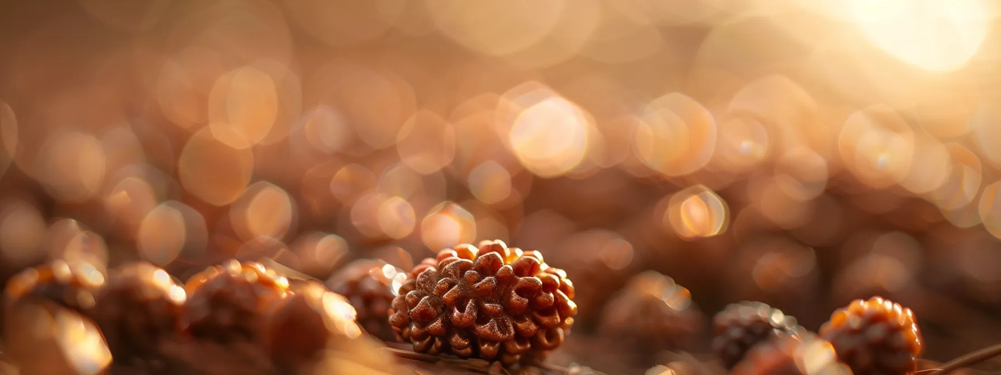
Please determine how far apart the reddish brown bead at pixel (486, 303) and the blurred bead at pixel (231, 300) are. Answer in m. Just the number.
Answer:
0.028
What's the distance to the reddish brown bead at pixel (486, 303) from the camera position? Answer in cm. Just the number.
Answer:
8.9
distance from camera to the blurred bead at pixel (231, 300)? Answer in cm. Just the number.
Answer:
8.5
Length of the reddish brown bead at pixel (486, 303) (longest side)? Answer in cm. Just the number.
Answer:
2.1
